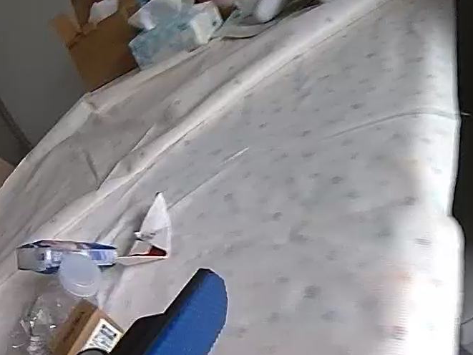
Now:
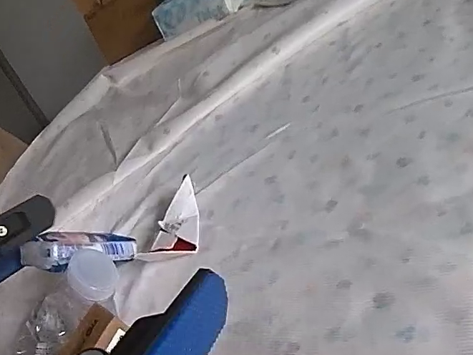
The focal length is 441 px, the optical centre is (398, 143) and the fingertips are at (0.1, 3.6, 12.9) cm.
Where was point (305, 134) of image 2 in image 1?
[260, 157]
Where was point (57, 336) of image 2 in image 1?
[48, 329]
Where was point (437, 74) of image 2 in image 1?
[374, 102]
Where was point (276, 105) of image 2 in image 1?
[237, 131]
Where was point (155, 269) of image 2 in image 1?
[133, 272]
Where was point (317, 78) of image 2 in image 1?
[273, 107]
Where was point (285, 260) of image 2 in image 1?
[238, 260]
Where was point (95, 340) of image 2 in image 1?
[81, 330]
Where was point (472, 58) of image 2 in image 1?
[405, 87]
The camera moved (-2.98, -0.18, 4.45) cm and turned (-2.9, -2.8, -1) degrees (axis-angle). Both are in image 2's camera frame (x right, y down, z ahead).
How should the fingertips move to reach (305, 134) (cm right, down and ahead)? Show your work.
In image 1: (260, 157)
Lens distortion: too large to triangulate
Estimated depth ≈ 30.2 cm
Right of the camera = (x - centre x) · depth / focal length = (305 - 398) · 30.2 / 441 = -6.4 cm
Down from the camera = (y - centre y) · depth / focal length = (134 - 143) · 30.2 / 441 = -0.6 cm
From the fingertips = (right, down, depth) - fingertips = (-6.4, -0.6, 30.2) - (0.1, 3.6, 12.9) = (-6.5, -4.2, 17.3) cm
Would closing now pinch that exact spot? no
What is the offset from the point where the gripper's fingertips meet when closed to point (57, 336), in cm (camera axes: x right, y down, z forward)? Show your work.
In image 1: (48, 329)
Lens distortion: too large to triangulate
Estimated depth ≈ 18.5 cm
Right of the camera ≈ -20.4 cm
Down from the camera ≈ 11.6 cm
From the fingertips = (right, down, depth) - fingertips = (-20.4, 11.6, 18.5) - (0.1, 3.6, 12.9) = (-20.5, 8.0, 5.6) cm
Would closing now pinch that exact spot? no
